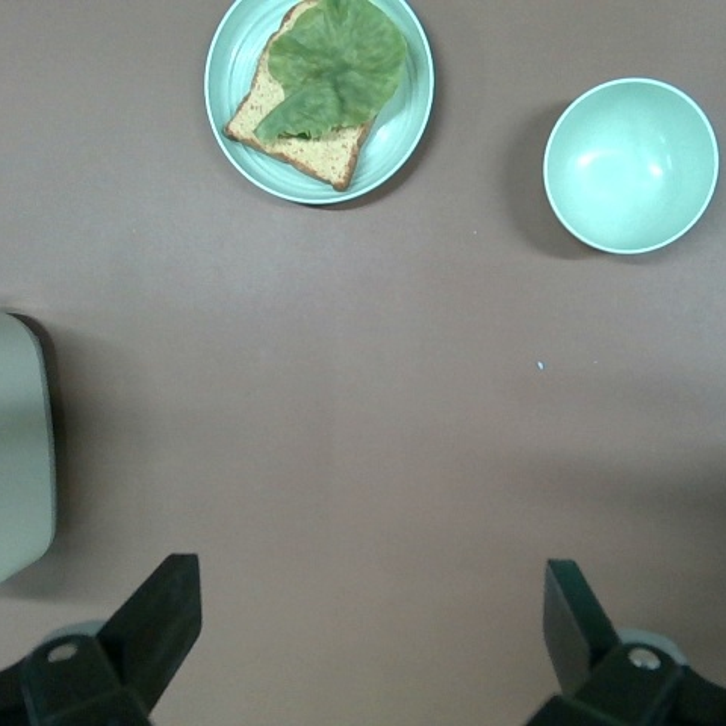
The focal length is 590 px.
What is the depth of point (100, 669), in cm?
10.0
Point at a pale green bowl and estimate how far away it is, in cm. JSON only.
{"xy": [629, 165], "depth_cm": 49.7}
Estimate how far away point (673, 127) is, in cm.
47.5
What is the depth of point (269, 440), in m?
0.56
